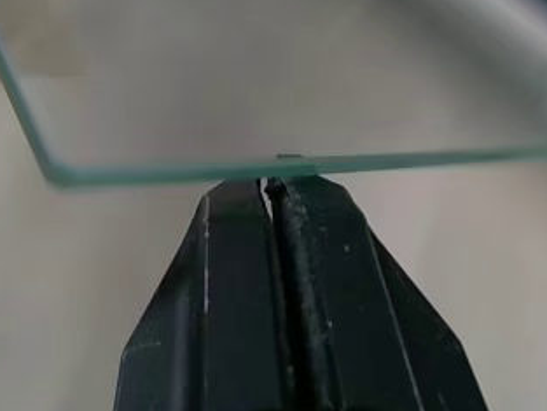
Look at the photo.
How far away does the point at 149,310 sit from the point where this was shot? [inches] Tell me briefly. The point at 149,310 appears at a camera distance of 2.7 inches.
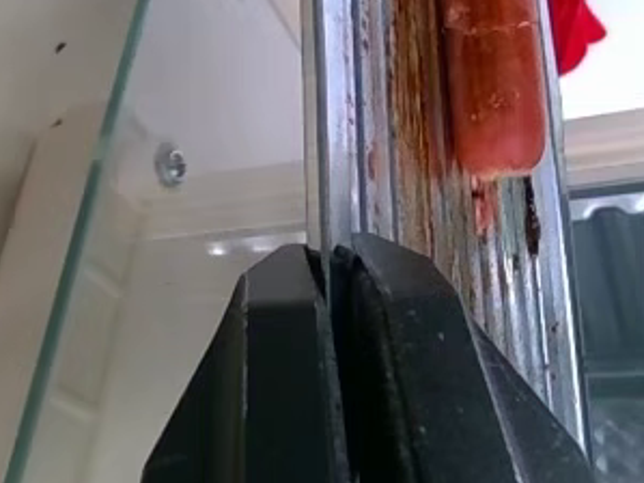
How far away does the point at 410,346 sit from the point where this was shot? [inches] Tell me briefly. The point at 410,346 appears at a camera distance of 2.8 inches.
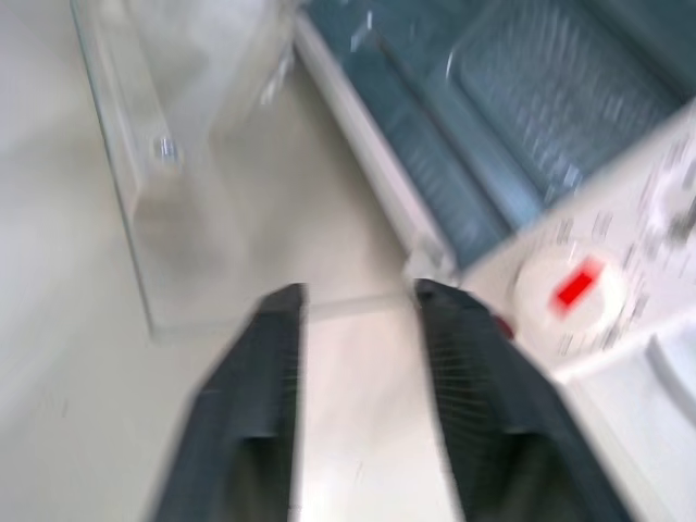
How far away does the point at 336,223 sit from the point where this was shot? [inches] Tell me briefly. The point at 336,223 appears at a camera distance of 10.3 inches.
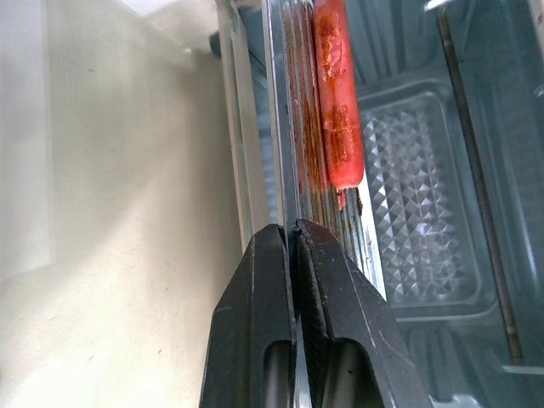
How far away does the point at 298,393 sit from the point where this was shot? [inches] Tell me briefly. The point at 298,393 appears at a camera distance of 3.0 inches.
